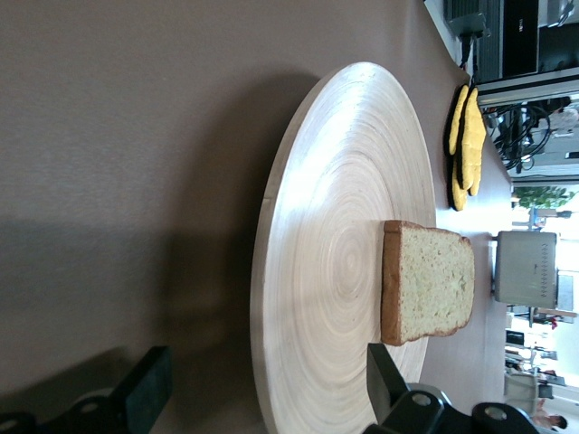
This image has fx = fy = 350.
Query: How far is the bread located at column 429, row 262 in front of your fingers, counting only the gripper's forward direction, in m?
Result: Close to 0.187 meters.
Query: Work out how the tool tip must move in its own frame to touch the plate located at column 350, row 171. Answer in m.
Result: It's 0.055 meters right, 0.091 meters up and 0.117 meters forward in the gripper's frame.
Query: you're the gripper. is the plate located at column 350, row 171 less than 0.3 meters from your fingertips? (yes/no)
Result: Yes
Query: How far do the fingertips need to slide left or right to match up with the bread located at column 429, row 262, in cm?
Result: 14.7 centimeters right, approximately.
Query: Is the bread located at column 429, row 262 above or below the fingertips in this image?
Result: The bread located at column 429, row 262 appears above the fingertips in the image.
